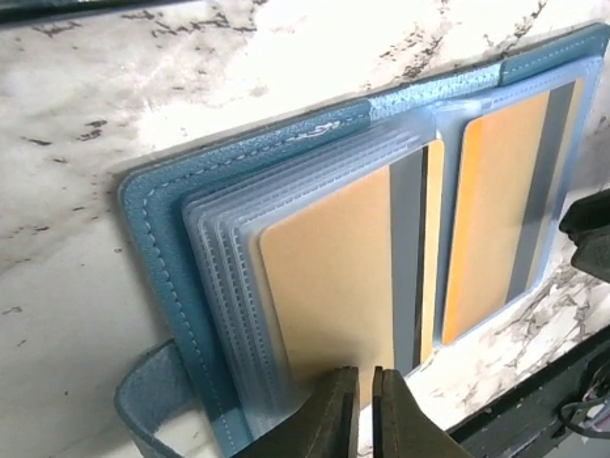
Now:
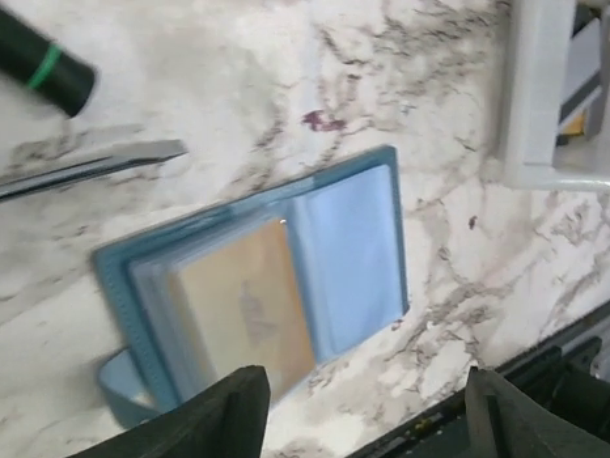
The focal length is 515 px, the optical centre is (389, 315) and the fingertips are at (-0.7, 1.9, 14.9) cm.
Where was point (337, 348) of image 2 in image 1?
[461, 326]
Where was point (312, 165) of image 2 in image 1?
[498, 42]
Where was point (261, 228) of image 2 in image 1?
[408, 153]
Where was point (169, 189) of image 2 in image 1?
[268, 55]
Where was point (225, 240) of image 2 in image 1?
[352, 172]
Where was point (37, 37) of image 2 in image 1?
out of view
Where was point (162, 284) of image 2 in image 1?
[240, 249]
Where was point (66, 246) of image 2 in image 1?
[60, 162]
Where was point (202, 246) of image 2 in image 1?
[314, 181]
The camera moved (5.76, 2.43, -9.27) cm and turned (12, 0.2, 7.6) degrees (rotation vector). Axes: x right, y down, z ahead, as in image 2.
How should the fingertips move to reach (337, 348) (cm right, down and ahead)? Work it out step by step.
In image 1: (461, 326)
Lens distortion: small
Corrected for the turn = (461, 326) rotated by (-12, -0.2, -7.6) degrees = (469, 426)
Parallax in x = 469 - 337 = 132 px
Pixels from centre = 469 - 389 = 80 px
Depth = (focal length * move right - pixels from centre * move ahead) / parallax = (515 * 5.76 - 80 * (-9.27)) / 132 = (2966.4 - (-741.6)) / 132 = 3708 / 132 = 28.1 cm
Right of the camera = (x - centre x) * depth / focal length = (337 - 389) * 28.1 / 515 = -2.8 cm
Down from the camera = (y - centre y) * depth / focal length = (348 - 315) * 28.1 / 515 = 1.8 cm
Offset = (right, down, depth) - fingertips = (-2.8, 1.8, 28.1) - (-0.7, 1.9, 14.9) = (-2.1, -0.1, 13.2) cm
Between the fingers? no
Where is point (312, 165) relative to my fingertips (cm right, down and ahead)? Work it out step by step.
In image 1: (498, 42)
Lens distortion: small
Corrected for the turn = (498, 42) rotated by (-12, -0.2, -7.6) degrees = (460, 157)
Parallax in x = 460 - 312 = 148 px
Pixels from centre = 460 - 389 = 71 px
Depth = (focal length * move right - pixels from centre * move ahead) / parallax = (515 * 5.76 - 71 * (-9.27)) / 148 = (2966.4 - (-658.17)) / 148 = 3624.57 / 148 = 24.5 cm
Right of the camera = (x - centre x) * depth / focal length = (312 - 389) * 24.5 / 515 = -3.7 cm
Down from the camera = (y - centre y) * depth / focal length = (165 - 315) * 24.5 / 515 = -7.1 cm
Offset = (right, down, depth) - fingertips = (-3.7, -7.1, 24.5) - (-0.7, 1.9, 14.9) = (-3.0, -9.0, 9.6) cm
Between the fingers? no
